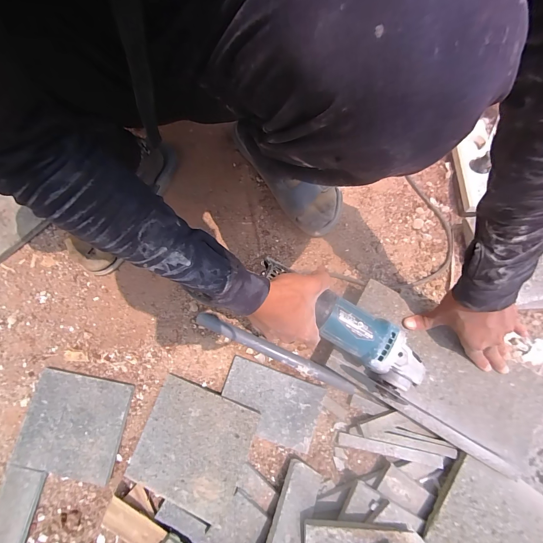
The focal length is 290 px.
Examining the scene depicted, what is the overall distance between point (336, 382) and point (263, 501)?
0.199 meters

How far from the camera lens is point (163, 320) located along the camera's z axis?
18.73 inches

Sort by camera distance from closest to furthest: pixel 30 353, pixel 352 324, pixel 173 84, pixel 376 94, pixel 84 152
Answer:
pixel 376 94 < pixel 84 152 < pixel 173 84 < pixel 352 324 < pixel 30 353

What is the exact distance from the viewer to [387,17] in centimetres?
11.0

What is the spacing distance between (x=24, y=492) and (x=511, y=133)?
2.285 feet

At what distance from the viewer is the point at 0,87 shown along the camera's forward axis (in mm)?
168

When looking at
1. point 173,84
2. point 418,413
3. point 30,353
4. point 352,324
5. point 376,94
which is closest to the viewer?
point 376,94

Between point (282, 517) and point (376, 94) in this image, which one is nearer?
point (376, 94)

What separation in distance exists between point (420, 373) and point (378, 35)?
1.189 ft

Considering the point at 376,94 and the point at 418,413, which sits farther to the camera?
the point at 418,413

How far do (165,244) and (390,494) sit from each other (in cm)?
47.5

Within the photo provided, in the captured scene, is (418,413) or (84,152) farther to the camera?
(418,413)

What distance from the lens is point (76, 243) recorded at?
46.4cm

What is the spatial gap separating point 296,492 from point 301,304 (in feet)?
0.940

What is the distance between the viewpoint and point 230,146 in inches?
22.13

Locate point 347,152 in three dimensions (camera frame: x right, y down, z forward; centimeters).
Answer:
(4.1, -6.4, 16.0)

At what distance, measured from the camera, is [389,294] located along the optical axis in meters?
0.445

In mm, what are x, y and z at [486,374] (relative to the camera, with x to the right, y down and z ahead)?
(312, 150, 431)

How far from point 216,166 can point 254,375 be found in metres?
0.394

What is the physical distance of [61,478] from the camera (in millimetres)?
406

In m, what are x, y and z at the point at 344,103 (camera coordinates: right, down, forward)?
(0.032, -0.073, 0.130)

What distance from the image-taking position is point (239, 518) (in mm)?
392

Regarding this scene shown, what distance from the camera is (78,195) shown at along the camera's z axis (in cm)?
22.3
